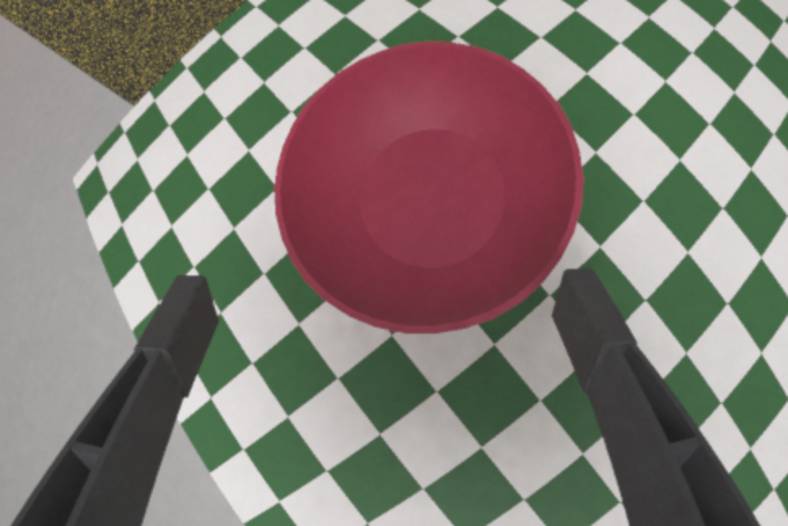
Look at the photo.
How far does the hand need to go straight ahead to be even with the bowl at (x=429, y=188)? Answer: ~3.4 inches.
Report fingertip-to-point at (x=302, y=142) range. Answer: ~3.9 inches.
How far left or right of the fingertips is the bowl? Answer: Right by 0.9 inches.
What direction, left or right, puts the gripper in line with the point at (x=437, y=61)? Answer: Right.
